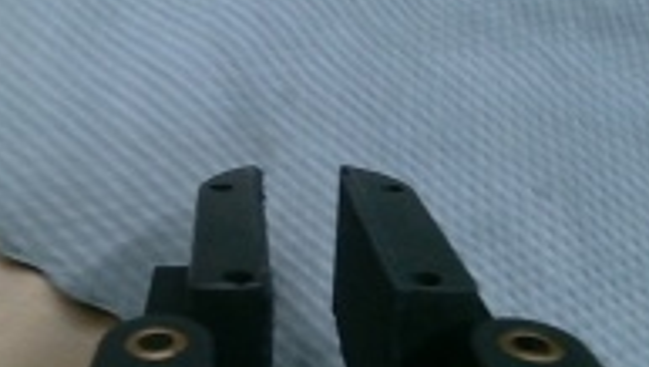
Which would the camera see as farther away: pixel (395, 301) or pixel (472, 58)?
Answer:
pixel (472, 58)
Which would the camera see as farther away: pixel (395, 72) or pixel (348, 284)?
Answer:
pixel (395, 72)
Which would the camera see as farther away: pixel (334, 38) or pixel (75, 79)?
Answer:
pixel (334, 38)
If I'm looking through this camera, how far away is pixel (371, 106)?
Answer:
0.144 m
